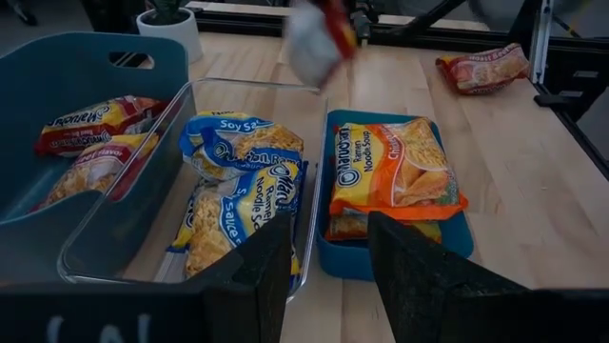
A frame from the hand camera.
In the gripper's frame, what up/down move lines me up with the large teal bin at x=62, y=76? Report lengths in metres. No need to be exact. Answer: 0.04 up
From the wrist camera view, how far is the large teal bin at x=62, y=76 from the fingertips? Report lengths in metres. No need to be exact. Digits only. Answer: 0.43
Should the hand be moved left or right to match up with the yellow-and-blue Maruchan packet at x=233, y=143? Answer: left
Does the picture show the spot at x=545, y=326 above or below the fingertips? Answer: below
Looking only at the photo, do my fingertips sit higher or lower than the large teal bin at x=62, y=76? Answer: lower
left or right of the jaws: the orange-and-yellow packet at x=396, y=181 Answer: right
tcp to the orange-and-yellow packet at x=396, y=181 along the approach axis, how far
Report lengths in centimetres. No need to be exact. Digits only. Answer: 16
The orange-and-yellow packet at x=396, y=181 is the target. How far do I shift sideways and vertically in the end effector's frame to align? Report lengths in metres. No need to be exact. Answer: 0.07 right and 0.05 down
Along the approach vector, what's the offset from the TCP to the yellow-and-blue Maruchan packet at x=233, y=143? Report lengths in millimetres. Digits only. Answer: 191
